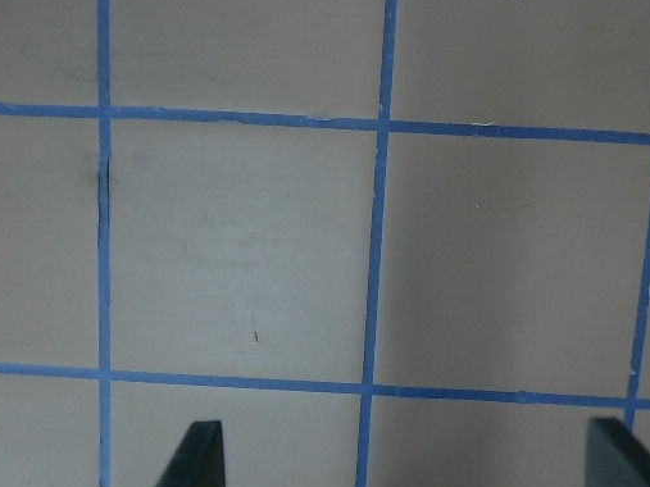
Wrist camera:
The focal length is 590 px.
(1) What depth does the camera see the surface at (186, 442) at? In centimeters, please.
Solution: around 13.7 centimetres
(2) Camera-wise, the surface at (618, 200) or the surface at (185, 464), which is closer?
Solution: the surface at (185, 464)
(3) 89 centimetres — is the surface at (551, 388) closer than that to the camera?
Solution: yes
(4) Would the surface at (627, 422) be more than 88 centimetres from the camera in this shot?
Solution: no
(5) How much distance separates the camera from the surface at (630, 145)? In centimeters, please.
Solution: around 49.2 centimetres
(6) Depth to the surface at (178, 91), please. In centimeters, please.
Solution: around 51.0 centimetres
(7) Please determine how far apart the surface at (630, 145) and the surface at (178, 91) are. In centimeters, please.
Solution: around 39.0 centimetres
